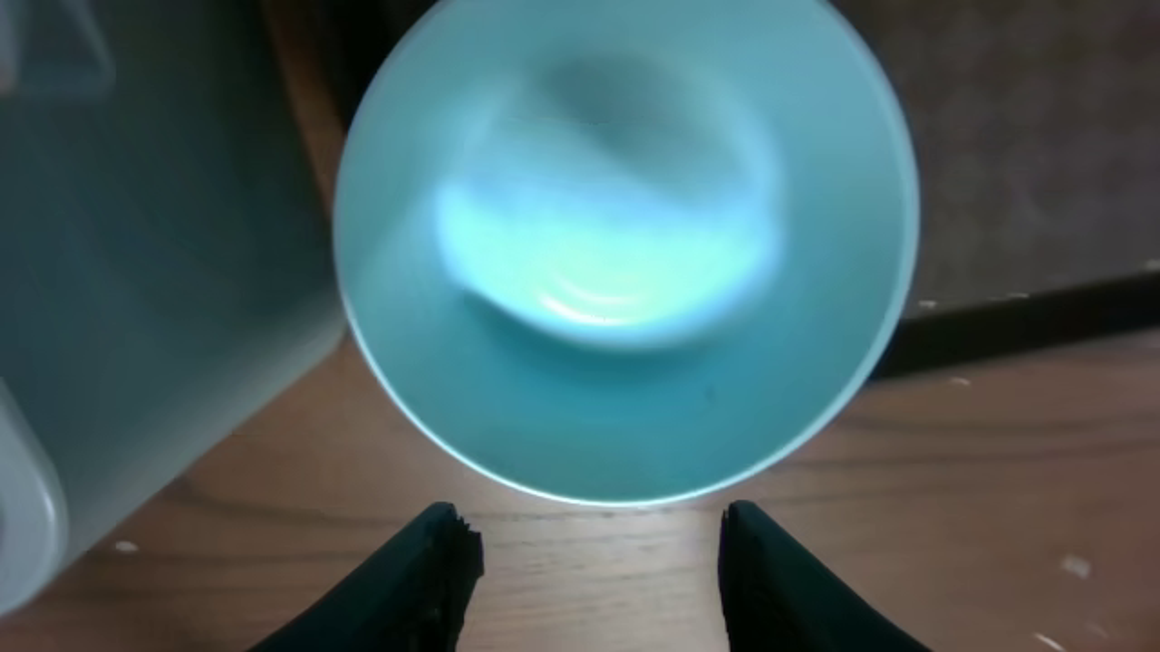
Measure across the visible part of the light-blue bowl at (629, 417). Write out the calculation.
True size ≈ 12.5 cm
Opposite edges: (338, 252), (914, 252)
Size in the image = 914 − 338 = 576 px
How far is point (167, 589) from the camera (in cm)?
20.4
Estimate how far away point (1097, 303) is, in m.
0.180
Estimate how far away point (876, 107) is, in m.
0.124
